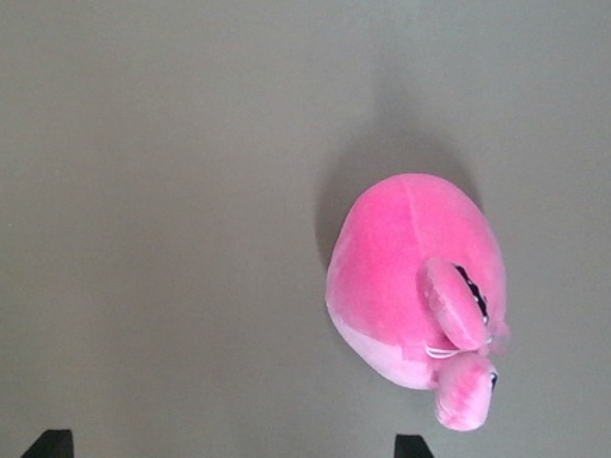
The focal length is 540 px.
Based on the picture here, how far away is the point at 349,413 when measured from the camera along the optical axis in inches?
22.87

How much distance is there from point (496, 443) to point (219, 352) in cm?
30.9

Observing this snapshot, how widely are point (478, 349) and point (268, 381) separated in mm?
266

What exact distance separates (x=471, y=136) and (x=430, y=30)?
0.098m

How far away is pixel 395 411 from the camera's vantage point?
0.574 meters

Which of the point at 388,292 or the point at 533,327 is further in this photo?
the point at 533,327

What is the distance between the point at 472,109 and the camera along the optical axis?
1.619ft

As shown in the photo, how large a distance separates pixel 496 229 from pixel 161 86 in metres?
0.341

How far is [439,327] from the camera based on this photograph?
391 millimetres

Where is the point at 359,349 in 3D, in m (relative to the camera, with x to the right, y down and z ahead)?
(0.045, 0.101, 0.455)

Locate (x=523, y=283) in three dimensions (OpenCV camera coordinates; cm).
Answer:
(20.6, 5.3, 52.7)

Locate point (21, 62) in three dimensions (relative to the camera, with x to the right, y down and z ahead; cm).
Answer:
(-27.8, -16.3, 52.1)

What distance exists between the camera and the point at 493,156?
50.1 centimetres

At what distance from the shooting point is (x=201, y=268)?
1.822 ft

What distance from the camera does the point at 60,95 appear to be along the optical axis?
0.525 meters

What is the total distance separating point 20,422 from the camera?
2.054 feet

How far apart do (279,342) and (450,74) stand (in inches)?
12.06

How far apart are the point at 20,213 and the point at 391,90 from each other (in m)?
0.399

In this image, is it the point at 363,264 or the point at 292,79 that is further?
the point at 292,79

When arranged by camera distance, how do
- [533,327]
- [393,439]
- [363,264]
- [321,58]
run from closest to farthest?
[363,264], [321,58], [533,327], [393,439]

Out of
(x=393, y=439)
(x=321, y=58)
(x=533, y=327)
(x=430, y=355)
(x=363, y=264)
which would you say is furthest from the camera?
(x=393, y=439)

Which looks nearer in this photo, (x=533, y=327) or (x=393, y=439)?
(x=533, y=327)

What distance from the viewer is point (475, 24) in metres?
0.477
